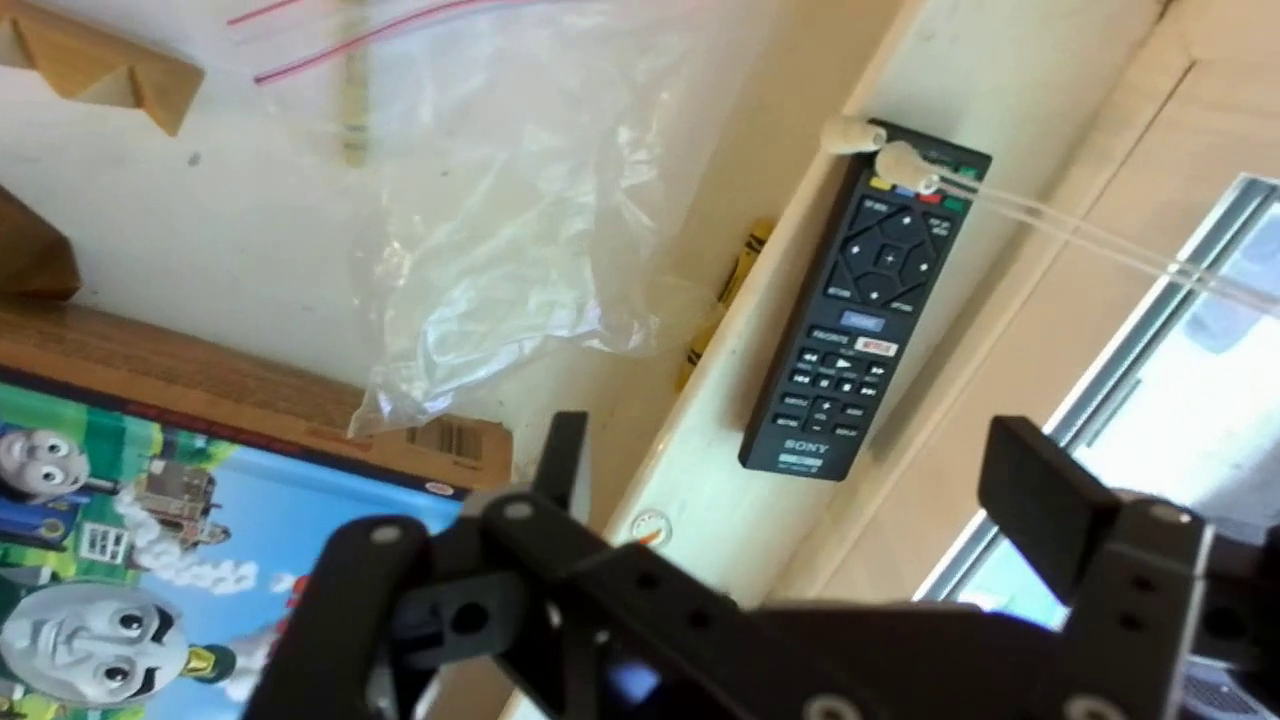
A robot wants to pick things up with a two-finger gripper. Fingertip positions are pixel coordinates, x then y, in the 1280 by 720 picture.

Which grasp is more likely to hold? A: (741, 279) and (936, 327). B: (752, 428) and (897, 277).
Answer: A

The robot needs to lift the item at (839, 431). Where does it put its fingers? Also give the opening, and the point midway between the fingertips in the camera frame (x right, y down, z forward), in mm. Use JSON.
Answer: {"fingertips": [[748, 284], [937, 312]], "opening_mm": 79, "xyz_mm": [74, -24, 268]}

